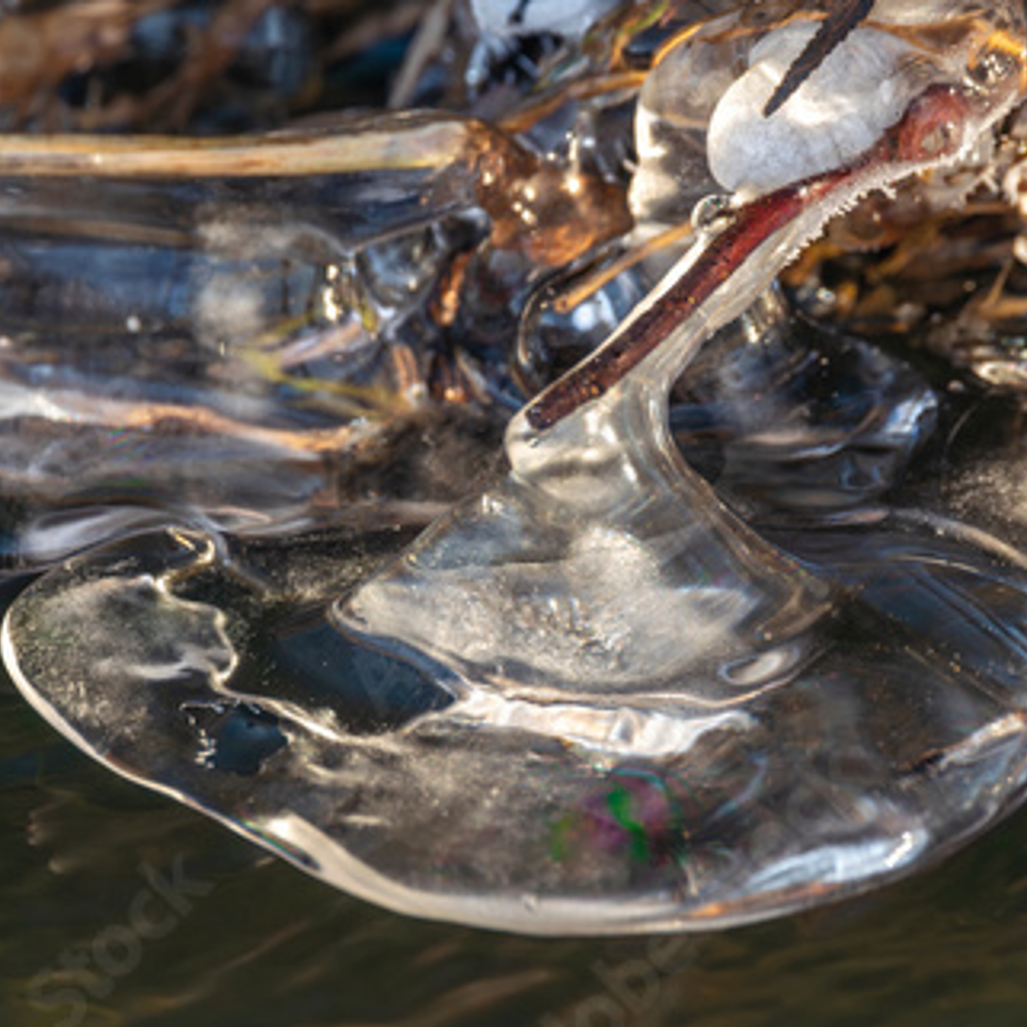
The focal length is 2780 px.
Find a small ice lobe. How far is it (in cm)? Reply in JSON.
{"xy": [811, 110], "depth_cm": 27.8}
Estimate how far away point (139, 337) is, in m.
0.33
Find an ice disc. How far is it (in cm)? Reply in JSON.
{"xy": [561, 766], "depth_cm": 25.8}
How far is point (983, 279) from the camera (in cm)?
33.7
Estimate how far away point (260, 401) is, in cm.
32.8
